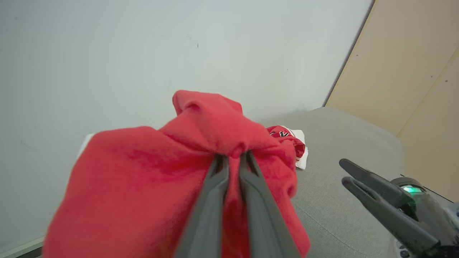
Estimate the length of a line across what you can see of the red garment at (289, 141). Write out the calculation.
Physical size ~ 13.4 cm
Opposite edges: (272, 126), (303, 154)
Size in pixels = sqrt((303 - 272)**2 + (154 - 126)**2) = 42 px
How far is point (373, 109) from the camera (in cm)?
140.6
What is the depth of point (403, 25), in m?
1.129
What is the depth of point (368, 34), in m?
1.291
